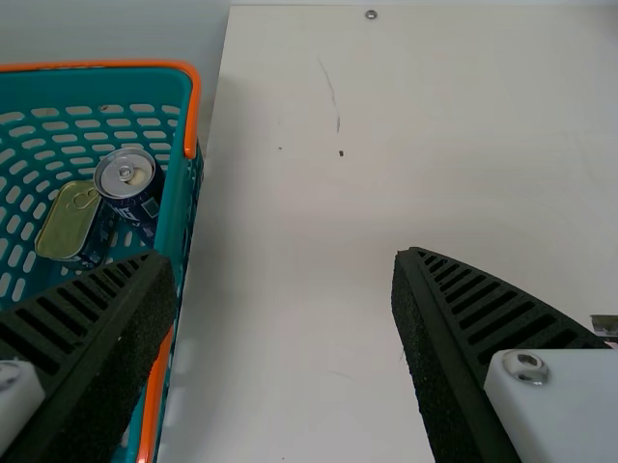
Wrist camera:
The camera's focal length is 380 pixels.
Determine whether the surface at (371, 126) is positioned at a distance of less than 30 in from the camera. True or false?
true
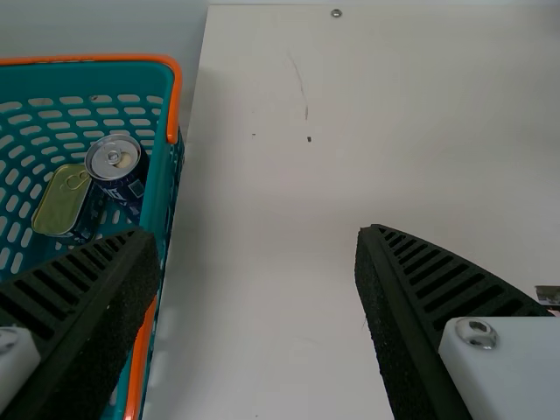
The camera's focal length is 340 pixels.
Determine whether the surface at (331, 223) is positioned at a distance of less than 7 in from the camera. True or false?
false
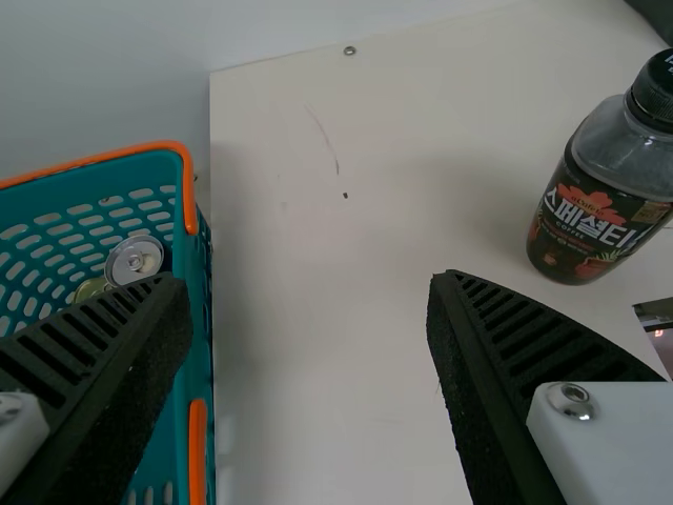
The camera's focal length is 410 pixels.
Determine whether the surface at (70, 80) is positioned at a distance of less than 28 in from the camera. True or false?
true
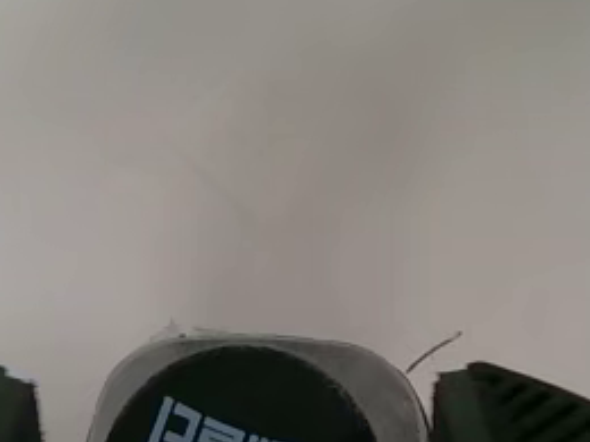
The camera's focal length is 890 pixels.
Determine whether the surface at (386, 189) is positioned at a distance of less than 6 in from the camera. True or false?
false
